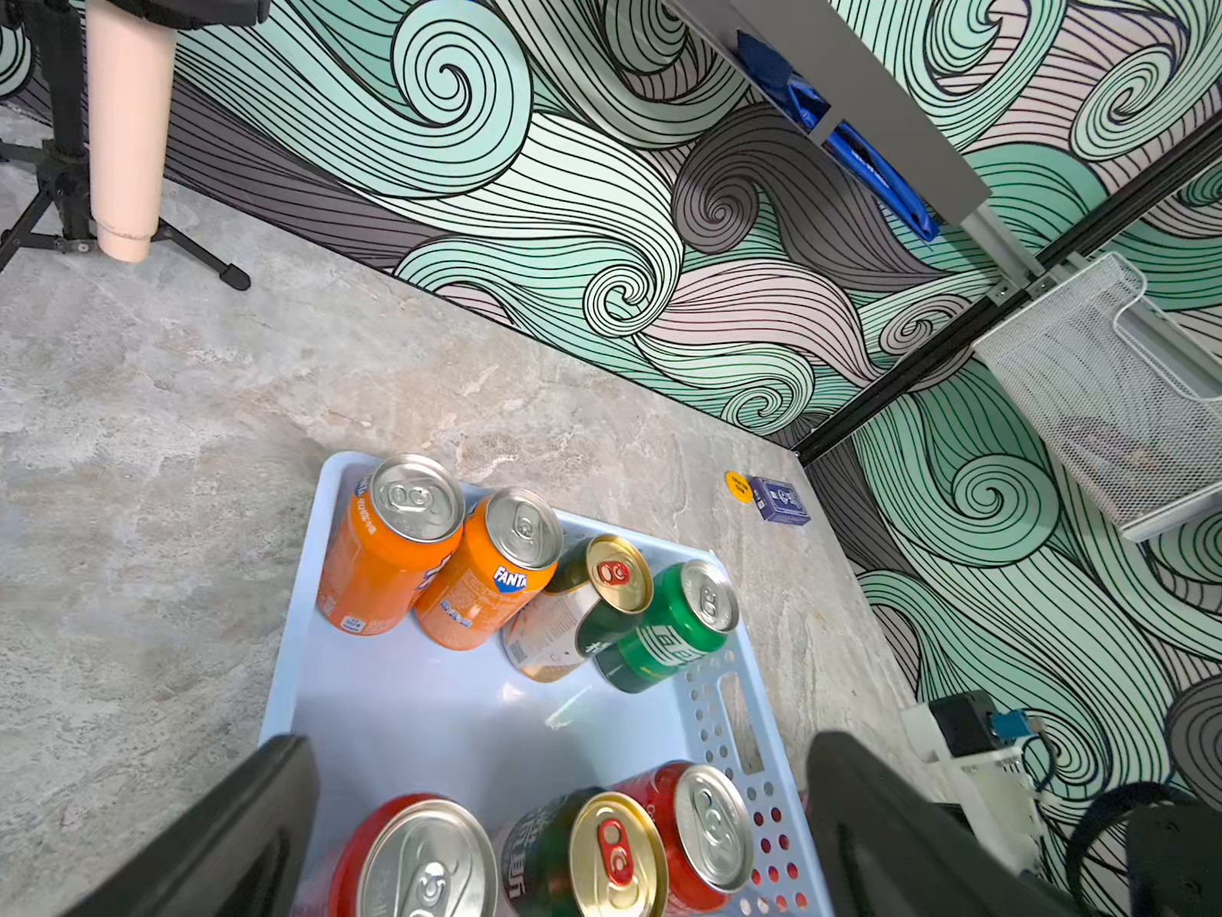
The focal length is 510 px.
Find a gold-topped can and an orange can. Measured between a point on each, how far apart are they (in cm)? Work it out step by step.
Gold-topped can: pixel (592, 603), depth ≈ 32.1 cm
Orange can: pixel (495, 575), depth ≈ 29.8 cm
Gap in the image plane ≈ 6.1 cm
Depth gap = 32.1 - 29.8 = 2.3 cm
Total distance = sqrt(gap in the image plane^2 + depth gap^2) = sqrt(6.1^2 + 2.3^2) = 6.5 cm
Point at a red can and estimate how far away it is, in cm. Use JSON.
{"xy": [688, 797], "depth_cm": 27.3}
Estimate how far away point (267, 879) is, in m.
0.081
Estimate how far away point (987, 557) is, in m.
0.696
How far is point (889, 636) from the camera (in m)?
0.770
